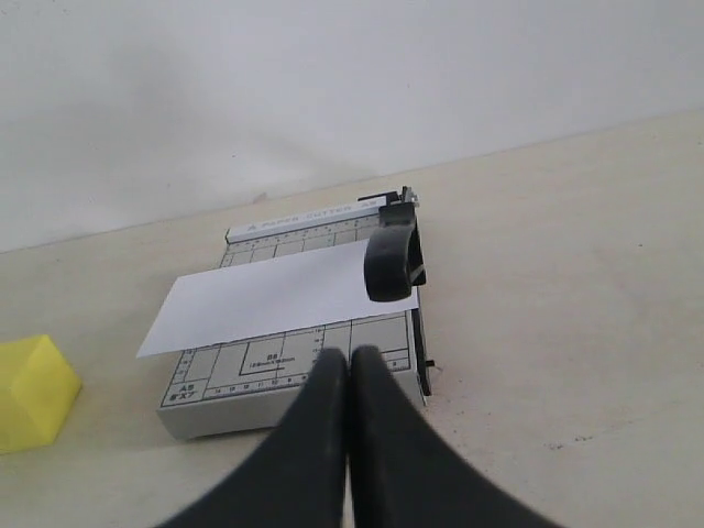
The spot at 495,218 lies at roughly 52.0 centimeters from the camera.
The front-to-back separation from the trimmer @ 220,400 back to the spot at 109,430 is 5.7 centimeters.
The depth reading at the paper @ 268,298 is 43.8 centimeters.
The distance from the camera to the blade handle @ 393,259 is 21.1 centimeters.
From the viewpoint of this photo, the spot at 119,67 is 59.7 centimeters away.
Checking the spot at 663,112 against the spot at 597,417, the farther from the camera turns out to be the spot at 663,112.
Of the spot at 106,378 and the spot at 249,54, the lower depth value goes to the spot at 106,378.
